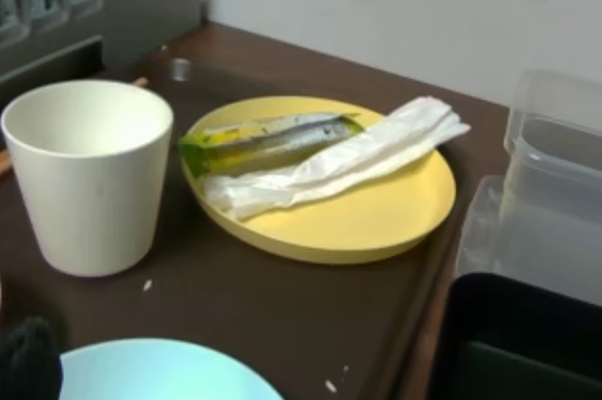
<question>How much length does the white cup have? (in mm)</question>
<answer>102 mm</answer>
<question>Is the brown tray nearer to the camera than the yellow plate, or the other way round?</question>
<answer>the brown tray</answer>
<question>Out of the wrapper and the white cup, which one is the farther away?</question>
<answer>the wrapper</answer>
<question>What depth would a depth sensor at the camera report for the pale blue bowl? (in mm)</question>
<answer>250 mm</answer>
